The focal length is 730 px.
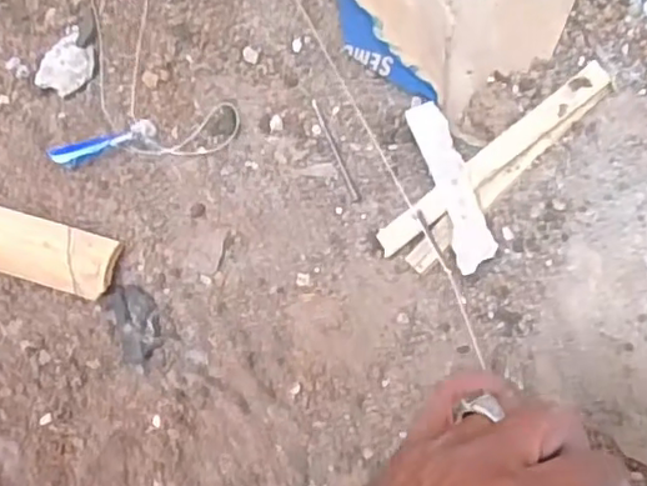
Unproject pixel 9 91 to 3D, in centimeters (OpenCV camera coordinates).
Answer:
(-20.4, -9.7, 52.4)

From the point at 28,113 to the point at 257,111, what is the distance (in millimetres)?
153

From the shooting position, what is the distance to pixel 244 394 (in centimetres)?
50.3

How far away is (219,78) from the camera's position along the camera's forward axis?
50.4 cm

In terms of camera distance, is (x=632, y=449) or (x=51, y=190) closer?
(x=632, y=449)

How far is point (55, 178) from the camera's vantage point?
51.9 centimetres

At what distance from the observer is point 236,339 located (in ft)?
1.626

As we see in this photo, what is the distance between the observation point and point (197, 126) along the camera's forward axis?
50.6 centimetres

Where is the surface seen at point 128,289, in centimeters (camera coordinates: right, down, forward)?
(-12.8, 3.2, 50.8)

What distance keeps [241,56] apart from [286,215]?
108 mm

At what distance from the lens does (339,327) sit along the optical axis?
47.8cm

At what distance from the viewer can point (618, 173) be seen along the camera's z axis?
0.442 m

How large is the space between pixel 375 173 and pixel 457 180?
0.178 feet

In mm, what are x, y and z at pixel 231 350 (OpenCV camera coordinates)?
(-60, 73, 499)

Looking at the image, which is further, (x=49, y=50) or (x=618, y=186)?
(x=49, y=50)

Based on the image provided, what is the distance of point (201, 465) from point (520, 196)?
0.283 metres

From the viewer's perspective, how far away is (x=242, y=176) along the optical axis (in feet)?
1.629

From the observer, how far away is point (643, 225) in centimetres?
43.1

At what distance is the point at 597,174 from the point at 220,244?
0.247m

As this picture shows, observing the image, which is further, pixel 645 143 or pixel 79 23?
pixel 79 23

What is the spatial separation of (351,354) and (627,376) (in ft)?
0.577
